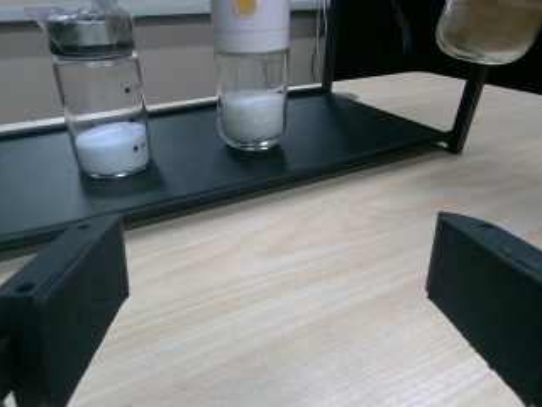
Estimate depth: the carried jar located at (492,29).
238 millimeters
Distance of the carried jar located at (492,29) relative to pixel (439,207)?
116 millimeters
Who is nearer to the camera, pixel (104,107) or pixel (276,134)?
Pixel (104,107)
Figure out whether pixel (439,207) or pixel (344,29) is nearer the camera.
Pixel (439,207)
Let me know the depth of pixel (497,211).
258 millimeters
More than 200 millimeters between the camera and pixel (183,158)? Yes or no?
Yes
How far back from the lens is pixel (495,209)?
260 millimeters
